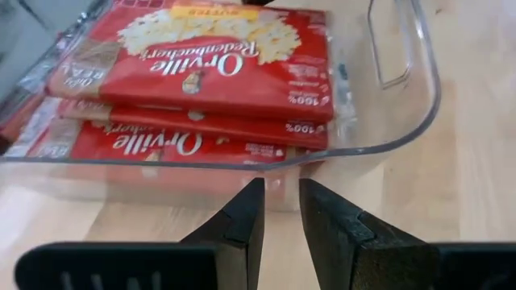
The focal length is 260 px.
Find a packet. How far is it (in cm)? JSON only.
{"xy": [293, 133], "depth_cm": 14.2}
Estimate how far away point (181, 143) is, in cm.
15.1
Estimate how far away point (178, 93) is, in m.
0.143
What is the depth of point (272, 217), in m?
0.175
